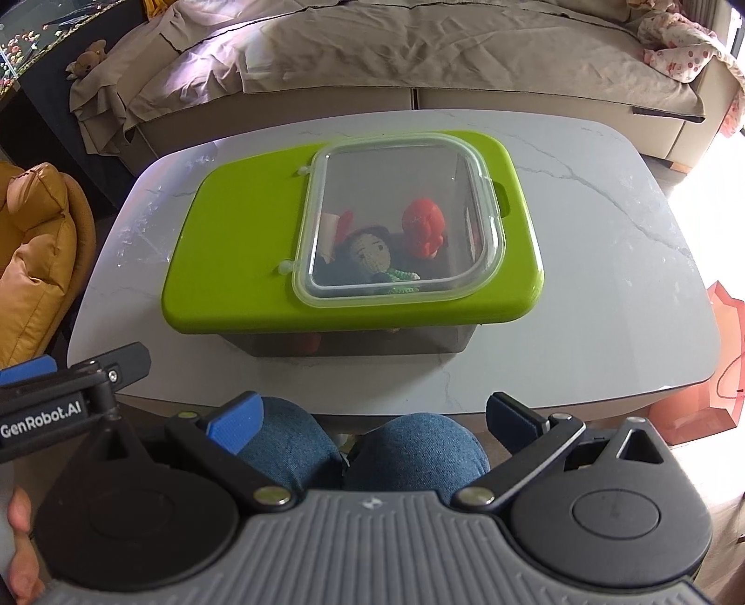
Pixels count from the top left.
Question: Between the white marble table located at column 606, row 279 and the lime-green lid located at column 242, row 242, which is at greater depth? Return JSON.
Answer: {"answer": "white marble table"}

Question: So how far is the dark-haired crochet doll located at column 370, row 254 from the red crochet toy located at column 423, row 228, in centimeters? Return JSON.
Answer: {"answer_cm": 5}

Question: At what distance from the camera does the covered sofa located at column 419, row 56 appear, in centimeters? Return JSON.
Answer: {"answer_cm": 82}

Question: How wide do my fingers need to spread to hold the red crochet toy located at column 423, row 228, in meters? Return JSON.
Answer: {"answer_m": 0.04}

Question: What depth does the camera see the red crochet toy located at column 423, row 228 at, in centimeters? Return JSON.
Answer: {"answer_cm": 30}

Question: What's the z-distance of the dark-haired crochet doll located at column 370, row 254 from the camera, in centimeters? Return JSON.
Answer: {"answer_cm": 30}

